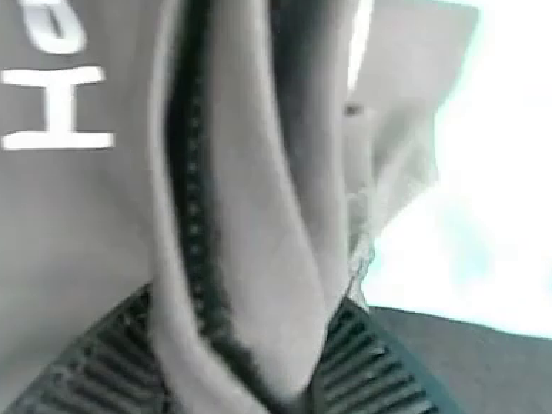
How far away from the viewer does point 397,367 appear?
0.306 feet

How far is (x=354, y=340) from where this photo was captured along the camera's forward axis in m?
0.100

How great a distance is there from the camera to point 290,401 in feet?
0.315

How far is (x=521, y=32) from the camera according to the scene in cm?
15.7

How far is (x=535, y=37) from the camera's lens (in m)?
0.158

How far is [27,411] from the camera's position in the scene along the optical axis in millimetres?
82

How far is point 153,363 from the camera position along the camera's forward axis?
0.095m

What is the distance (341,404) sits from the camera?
8.8 cm

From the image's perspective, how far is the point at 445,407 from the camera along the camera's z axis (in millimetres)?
85
